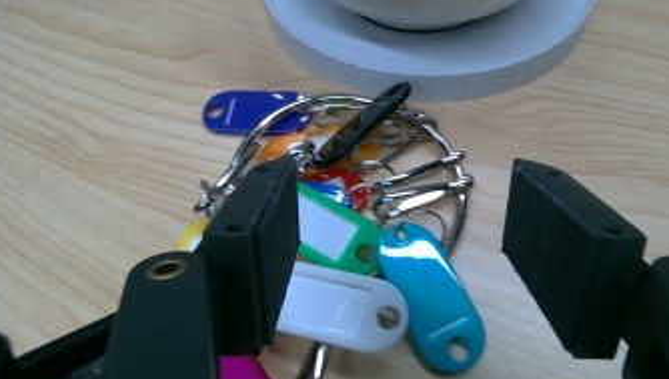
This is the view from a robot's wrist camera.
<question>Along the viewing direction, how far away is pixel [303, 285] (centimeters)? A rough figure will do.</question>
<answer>13</answer>
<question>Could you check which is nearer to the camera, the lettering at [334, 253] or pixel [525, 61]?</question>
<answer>not in view</answer>
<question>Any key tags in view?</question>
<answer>yes</answer>
